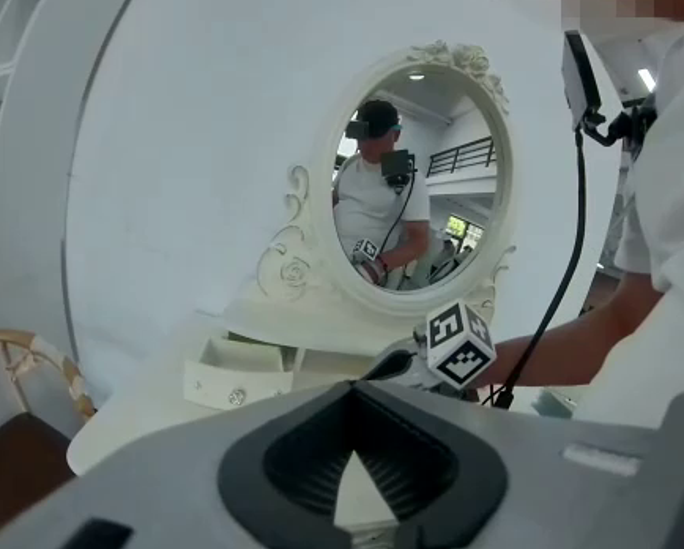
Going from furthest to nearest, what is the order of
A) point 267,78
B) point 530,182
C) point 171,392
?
1. point 530,182
2. point 267,78
3. point 171,392

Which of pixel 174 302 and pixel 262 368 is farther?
pixel 174 302

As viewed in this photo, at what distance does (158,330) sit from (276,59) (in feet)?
2.66

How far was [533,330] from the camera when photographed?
0.74m

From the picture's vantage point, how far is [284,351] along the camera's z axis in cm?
49.2

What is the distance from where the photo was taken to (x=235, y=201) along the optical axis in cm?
51.4

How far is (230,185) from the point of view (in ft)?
1.65

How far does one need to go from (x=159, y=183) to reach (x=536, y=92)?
1128 millimetres

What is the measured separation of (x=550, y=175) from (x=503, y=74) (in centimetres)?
35.2

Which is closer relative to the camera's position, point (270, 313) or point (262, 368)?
point (262, 368)

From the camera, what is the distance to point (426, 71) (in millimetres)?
470

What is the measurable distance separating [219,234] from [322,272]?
26.8cm

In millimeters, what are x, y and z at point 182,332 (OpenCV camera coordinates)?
(-383, 139, 500)

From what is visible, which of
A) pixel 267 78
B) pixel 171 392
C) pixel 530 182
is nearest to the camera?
pixel 171 392

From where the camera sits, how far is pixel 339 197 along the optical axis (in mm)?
537

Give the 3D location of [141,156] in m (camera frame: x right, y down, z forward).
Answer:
(-0.525, -0.304, 0.471)

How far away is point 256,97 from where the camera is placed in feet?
1.47

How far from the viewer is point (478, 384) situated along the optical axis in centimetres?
28.3

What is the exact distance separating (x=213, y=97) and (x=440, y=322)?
665mm

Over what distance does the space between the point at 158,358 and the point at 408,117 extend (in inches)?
31.26

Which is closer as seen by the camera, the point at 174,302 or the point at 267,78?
the point at 267,78

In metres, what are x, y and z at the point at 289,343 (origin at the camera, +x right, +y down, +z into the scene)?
(-0.102, 0.134, 0.446)

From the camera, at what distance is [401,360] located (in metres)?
0.35
